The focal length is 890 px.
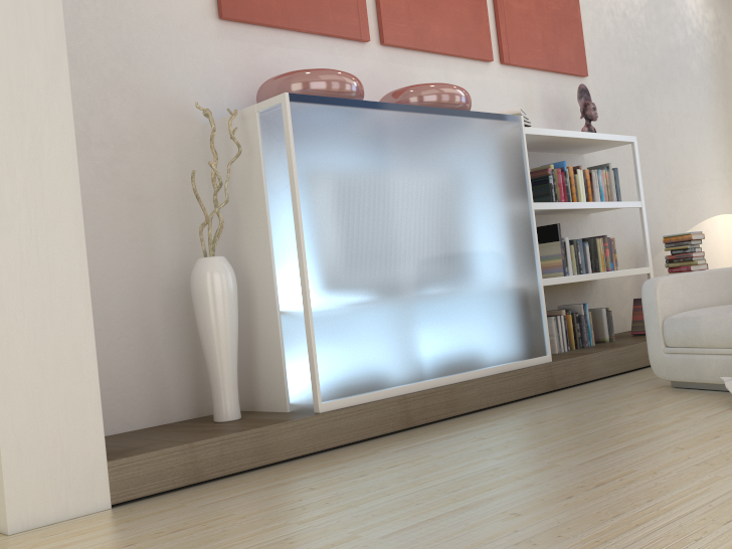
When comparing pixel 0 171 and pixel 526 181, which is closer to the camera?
pixel 0 171

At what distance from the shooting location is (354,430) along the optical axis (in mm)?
3921

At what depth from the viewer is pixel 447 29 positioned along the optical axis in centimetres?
561

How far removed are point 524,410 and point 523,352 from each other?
0.52 metres

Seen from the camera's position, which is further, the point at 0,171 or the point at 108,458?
the point at 108,458

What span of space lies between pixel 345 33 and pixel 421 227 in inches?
53.7

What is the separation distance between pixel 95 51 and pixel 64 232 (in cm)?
126

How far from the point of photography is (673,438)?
3.20 m

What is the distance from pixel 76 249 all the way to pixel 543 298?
270 centimetres

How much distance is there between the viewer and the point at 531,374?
4775 millimetres

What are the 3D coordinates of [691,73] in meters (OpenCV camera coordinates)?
(2.90, -1.79, 7.81)

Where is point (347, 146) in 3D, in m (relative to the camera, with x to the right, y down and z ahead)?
(-0.08, -0.59, 4.09)

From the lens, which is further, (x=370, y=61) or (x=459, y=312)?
(x=370, y=61)

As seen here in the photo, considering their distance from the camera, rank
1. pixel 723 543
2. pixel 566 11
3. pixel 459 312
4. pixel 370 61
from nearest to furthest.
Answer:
pixel 723 543, pixel 459 312, pixel 370 61, pixel 566 11

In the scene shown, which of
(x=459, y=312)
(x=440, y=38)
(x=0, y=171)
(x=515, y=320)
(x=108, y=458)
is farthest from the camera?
(x=440, y=38)

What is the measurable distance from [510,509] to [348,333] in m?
1.62

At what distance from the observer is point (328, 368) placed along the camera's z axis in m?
3.90

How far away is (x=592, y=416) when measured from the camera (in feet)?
12.8

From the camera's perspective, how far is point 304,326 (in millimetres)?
3892

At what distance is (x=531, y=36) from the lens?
20.3ft

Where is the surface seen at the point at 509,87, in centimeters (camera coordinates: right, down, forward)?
(98, -127, 604)

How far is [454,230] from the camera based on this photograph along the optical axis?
4.52 meters

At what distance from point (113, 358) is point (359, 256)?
117cm
